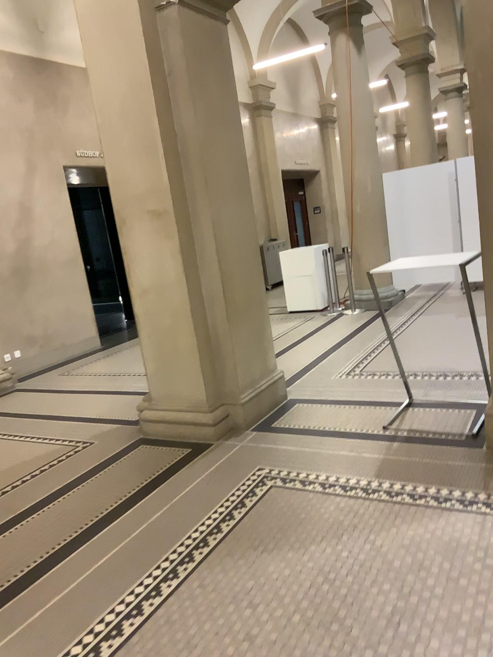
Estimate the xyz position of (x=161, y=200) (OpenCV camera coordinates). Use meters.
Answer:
(-0.59, -0.85, 3.86)

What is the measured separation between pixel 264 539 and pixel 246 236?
235cm

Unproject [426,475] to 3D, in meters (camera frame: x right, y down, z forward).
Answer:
(1.03, 0.88, 3.13)

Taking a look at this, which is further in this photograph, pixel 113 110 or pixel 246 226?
pixel 246 226

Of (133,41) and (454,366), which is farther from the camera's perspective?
(454,366)

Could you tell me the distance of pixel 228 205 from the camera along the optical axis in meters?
4.07

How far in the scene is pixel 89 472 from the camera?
3801mm

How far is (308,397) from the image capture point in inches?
184

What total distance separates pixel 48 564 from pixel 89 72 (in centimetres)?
324

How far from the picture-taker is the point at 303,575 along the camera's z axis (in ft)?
7.83

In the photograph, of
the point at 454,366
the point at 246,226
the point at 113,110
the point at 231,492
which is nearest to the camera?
the point at 231,492

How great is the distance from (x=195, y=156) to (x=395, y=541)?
2781 mm

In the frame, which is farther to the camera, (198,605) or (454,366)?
(454,366)

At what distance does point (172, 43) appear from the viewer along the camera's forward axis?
12.1 ft

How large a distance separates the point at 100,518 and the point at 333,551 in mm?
1395

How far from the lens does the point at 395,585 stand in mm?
2238

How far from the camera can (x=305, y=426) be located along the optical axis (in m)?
4.09

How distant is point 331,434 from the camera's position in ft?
12.7

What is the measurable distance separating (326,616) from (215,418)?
211 centimetres

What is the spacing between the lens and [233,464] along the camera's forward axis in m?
3.60

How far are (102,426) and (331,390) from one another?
6.51 ft

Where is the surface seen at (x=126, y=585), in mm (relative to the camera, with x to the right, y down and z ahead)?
(-543, 1200, 2496)

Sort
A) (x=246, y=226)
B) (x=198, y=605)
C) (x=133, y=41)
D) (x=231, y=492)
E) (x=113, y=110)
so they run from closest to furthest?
1. (x=198, y=605)
2. (x=231, y=492)
3. (x=133, y=41)
4. (x=113, y=110)
5. (x=246, y=226)
